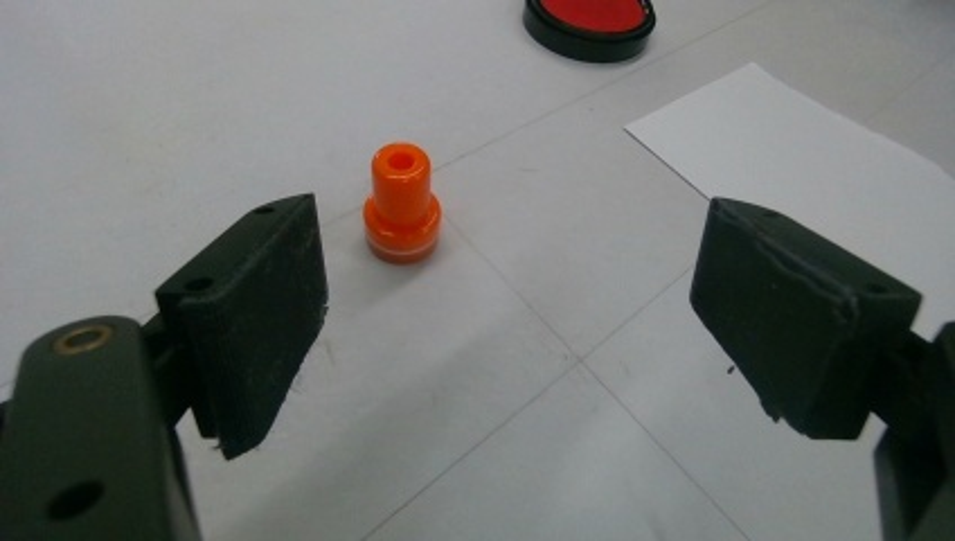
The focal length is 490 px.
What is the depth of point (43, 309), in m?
0.143
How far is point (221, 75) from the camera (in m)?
0.210
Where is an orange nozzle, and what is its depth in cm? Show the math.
Location: (402, 208)
Edge pixels: (402, 143), (402, 262)
Size in pixels = 262 - 143 = 119 px
Physical size ≈ 4.0 cm
Depth = focal length × physical size / size in pixels = 490 × 4.0 / 119 = 16.5 cm
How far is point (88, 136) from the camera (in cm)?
18.3
